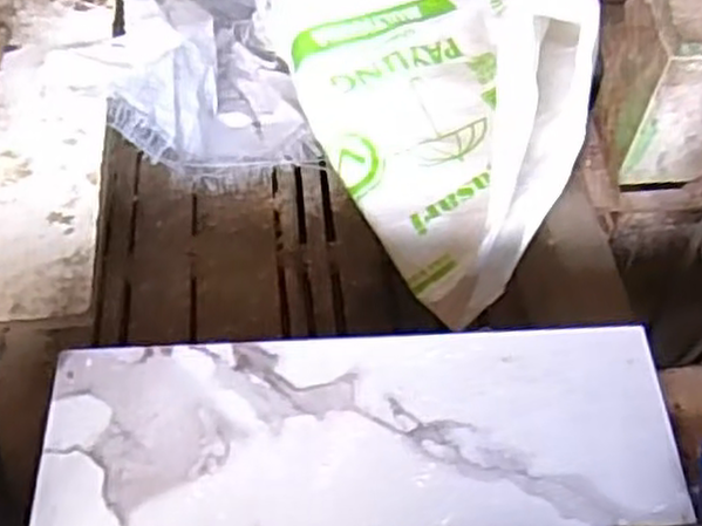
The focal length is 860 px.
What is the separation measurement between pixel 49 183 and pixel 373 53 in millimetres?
467

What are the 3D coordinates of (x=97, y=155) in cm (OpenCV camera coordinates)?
(-32.2, -13.9, 112.7)

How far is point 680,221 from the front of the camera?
1.066m

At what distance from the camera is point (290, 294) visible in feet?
4.024

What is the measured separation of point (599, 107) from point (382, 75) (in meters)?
0.307

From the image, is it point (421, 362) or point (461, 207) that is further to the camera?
point (461, 207)

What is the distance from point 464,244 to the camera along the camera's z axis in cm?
109.7

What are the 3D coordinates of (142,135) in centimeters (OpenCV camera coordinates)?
(-29.2, -18.1, 123.7)

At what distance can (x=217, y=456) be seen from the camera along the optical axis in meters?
0.674

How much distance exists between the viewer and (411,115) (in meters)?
1.214

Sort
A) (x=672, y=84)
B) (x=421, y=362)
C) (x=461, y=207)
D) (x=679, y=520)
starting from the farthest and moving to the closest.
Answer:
1. (x=461, y=207)
2. (x=672, y=84)
3. (x=421, y=362)
4. (x=679, y=520)

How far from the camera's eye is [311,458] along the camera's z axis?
26.46 inches

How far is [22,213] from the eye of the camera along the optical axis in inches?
42.29

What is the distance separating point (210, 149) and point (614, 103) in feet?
2.021

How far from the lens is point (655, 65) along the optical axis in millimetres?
922

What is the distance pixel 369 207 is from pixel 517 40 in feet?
0.933

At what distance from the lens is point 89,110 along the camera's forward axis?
117.3 centimetres

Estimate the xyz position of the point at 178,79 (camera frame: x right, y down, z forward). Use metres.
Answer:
(-0.252, -0.273, 1.291)

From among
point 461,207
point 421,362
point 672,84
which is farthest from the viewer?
point 461,207

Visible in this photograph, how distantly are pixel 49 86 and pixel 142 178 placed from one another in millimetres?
207

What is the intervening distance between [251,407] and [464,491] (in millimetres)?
182

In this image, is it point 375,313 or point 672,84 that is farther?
point 375,313
